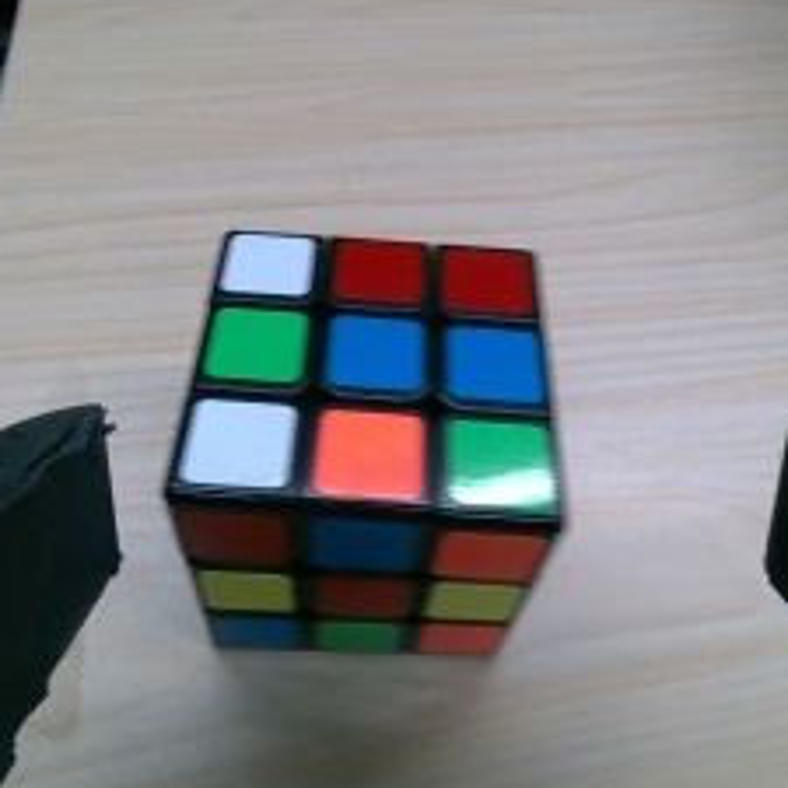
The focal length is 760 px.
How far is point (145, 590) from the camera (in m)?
0.153
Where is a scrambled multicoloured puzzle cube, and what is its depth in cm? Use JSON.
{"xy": [365, 488], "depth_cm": 10.7}
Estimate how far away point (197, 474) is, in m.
0.106
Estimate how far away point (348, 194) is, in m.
0.235
